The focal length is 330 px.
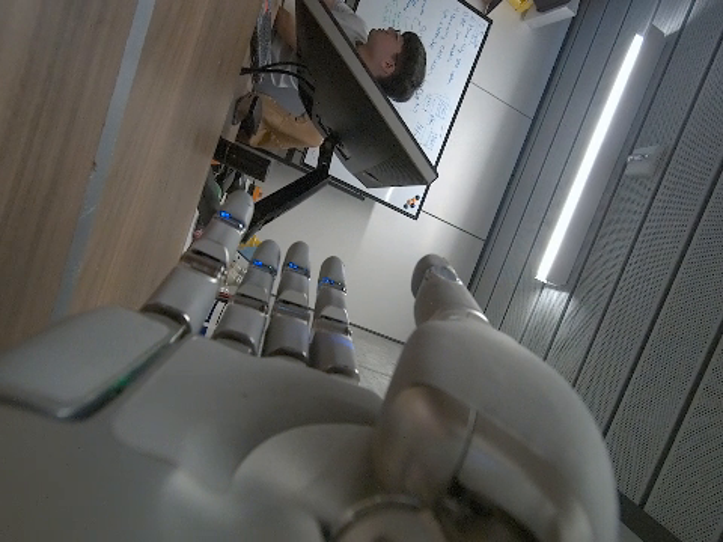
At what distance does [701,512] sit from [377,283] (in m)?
1.702

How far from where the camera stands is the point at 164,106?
0.279 meters

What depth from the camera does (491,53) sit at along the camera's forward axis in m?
2.299

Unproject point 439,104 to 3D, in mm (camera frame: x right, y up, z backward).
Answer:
(466, 926, -2048)

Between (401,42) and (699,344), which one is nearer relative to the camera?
(699,344)

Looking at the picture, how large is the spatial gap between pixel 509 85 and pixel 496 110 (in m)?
0.181

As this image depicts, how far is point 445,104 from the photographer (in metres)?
2.055

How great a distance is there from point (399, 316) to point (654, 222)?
4.724ft

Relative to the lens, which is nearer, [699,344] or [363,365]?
[699,344]

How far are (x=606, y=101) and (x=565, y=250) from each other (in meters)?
0.725

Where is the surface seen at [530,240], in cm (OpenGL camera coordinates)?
(103.6, 17.2, -207.0)

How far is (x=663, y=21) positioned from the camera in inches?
67.52

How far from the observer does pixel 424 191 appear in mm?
2106

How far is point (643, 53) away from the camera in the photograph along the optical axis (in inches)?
65.60

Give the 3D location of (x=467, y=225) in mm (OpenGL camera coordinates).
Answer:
(762, 302, -2423)

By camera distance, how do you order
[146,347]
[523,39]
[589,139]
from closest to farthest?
[146,347]
[589,139]
[523,39]

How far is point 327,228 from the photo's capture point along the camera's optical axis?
2193 millimetres

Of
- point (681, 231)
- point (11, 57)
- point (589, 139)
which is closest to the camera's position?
point (11, 57)

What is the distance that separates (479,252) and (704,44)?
54.32 inches

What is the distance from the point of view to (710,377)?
3.689 ft

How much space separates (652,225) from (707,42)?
0.767 metres

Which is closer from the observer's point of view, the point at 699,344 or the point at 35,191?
the point at 35,191

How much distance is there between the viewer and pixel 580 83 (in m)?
2.112
